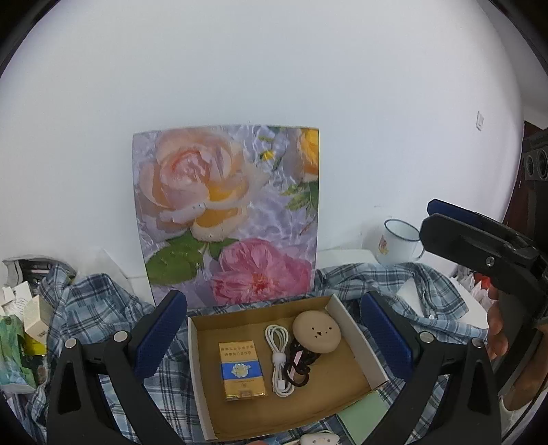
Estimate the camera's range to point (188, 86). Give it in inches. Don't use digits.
ten inches
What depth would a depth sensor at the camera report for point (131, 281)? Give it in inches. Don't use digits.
fifteen inches
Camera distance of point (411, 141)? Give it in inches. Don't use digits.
eighteen inches
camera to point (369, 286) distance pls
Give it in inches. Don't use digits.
fourteen inches
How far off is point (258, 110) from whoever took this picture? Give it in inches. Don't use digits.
twelve inches
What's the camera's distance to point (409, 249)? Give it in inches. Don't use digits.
seventeen inches
